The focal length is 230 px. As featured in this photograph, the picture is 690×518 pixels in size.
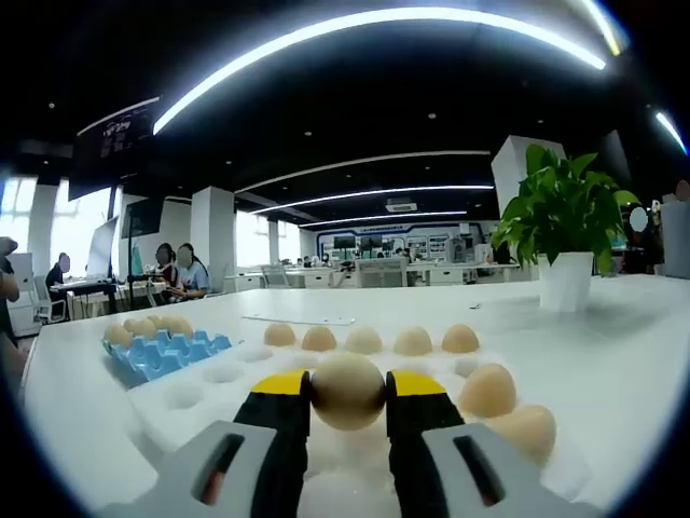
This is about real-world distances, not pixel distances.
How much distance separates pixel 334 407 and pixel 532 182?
0.508 meters

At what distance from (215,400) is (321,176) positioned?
4.687 metres

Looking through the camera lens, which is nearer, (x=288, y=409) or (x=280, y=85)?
(x=288, y=409)

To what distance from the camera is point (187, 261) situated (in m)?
2.007

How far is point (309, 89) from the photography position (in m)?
1.952

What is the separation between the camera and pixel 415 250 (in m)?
5.209

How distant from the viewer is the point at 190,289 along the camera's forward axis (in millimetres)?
1978

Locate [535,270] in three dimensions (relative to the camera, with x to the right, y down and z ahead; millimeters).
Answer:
(2452, 40, 2243)

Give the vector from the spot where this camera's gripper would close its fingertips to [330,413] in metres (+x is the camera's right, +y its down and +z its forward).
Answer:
(-0.020, 0.013, -0.038)

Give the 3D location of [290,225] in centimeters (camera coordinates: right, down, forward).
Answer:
(-150.4, -109.6, 570.3)

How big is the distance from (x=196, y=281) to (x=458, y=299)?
7.828 feet

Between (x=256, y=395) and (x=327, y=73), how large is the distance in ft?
8.783

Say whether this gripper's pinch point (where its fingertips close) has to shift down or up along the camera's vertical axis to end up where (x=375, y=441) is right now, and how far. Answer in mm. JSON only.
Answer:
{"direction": "down", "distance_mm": 42}

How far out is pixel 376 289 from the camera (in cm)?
95.3

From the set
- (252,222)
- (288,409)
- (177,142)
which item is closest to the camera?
(288,409)

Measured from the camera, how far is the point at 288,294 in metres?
0.969

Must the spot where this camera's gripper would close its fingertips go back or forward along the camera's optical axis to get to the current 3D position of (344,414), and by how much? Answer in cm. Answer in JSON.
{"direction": "back", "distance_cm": 4.0}

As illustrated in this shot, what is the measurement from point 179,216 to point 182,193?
23.51 inches

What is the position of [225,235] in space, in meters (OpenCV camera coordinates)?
(-2.560, -0.657, 4.229)

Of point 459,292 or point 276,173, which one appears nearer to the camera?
point 459,292

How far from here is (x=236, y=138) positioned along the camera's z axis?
2.620 metres

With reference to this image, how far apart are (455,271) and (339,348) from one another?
252.7 cm

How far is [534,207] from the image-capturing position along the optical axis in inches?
11.60

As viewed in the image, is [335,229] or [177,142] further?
[335,229]

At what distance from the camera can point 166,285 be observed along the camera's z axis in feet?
6.002

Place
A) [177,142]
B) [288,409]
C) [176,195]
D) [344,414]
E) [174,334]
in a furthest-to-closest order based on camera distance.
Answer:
[176,195]
[177,142]
[174,334]
[344,414]
[288,409]

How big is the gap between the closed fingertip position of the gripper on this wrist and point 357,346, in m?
0.104
